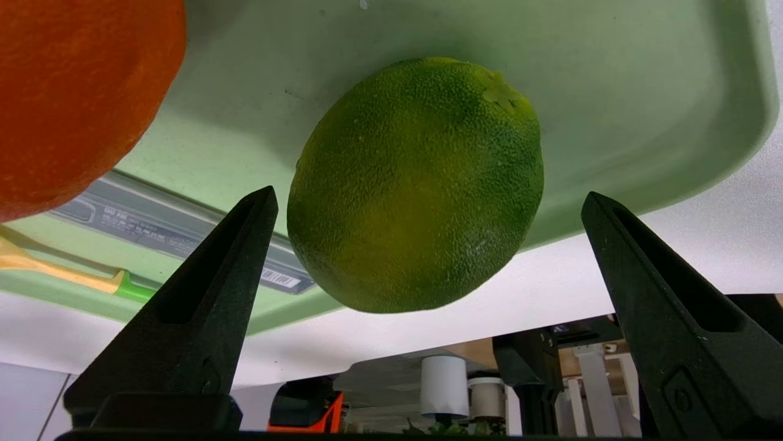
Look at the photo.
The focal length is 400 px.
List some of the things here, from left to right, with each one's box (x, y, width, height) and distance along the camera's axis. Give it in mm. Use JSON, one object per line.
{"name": "green plastic tray", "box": [0, 0, 778, 334], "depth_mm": 120}
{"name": "orange fruit", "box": [0, 0, 186, 222], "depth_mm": 59}
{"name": "wooden handle green brush", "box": [0, 236, 155, 67], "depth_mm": 217}
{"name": "gray plastic strip", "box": [49, 170, 266, 124], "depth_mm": 162}
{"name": "orange black device", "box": [267, 377, 77, 56], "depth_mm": 549}
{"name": "green citrus fruit", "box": [288, 58, 256, 254], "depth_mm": 82}
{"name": "white cylinder", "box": [420, 356, 49, 62], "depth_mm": 2401}

